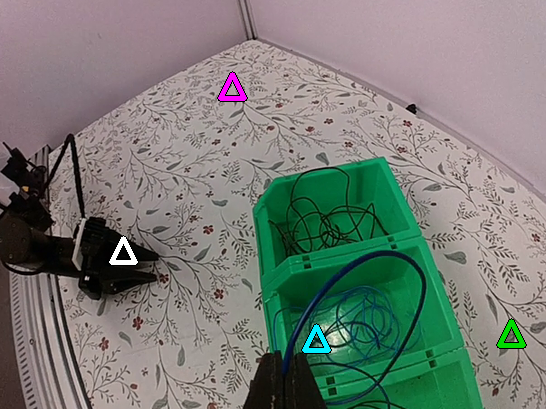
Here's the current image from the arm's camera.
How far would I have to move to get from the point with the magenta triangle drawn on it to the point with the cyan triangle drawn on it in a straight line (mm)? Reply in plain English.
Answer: My estimate is 590 millimeters.
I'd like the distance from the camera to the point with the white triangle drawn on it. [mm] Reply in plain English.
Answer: Maybe 398 millimeters.
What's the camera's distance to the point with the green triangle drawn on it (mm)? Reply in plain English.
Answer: Somewhere near 267 millimeters.
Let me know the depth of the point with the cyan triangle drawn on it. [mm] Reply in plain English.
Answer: Depth: 318 millimeters.
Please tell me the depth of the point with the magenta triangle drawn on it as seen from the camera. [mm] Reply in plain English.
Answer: About 695 millimeters from the camera.
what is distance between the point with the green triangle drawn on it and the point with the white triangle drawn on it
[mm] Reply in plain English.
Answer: I get 517 millimeters.
